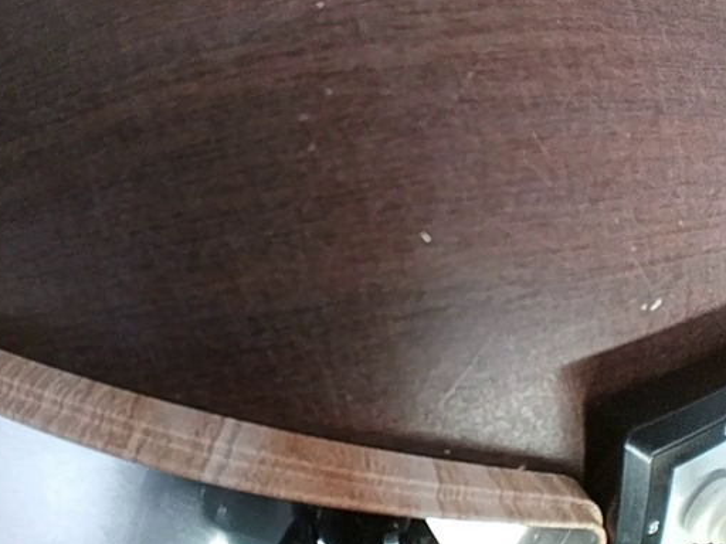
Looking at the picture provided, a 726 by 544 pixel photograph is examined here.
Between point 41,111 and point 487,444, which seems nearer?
point 41,111

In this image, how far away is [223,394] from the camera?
3.32 inches

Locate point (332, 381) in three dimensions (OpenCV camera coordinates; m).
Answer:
(-0.006, 0.020, 0.086)

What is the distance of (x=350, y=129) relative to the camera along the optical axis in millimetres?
77

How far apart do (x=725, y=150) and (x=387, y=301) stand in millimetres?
85

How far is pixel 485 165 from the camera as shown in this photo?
0.08 m

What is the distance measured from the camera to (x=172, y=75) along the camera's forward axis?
0.07m

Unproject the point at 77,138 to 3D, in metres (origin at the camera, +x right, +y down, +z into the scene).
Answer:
(-0.050, -0.024, 0.072)

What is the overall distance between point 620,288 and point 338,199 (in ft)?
0.20

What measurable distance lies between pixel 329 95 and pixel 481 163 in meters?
0.03

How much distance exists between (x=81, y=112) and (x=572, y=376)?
108 millimetres

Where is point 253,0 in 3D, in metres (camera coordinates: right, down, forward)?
(-0.018, -0.046, 0.071)

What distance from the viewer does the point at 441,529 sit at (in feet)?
0.31

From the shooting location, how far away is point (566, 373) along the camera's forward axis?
0.299 feet

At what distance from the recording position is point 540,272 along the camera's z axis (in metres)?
0.09

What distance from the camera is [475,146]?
80mm

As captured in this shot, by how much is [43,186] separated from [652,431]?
12.5 centimetres

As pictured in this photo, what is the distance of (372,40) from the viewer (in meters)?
0.07

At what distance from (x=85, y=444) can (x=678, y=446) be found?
114 millimetres
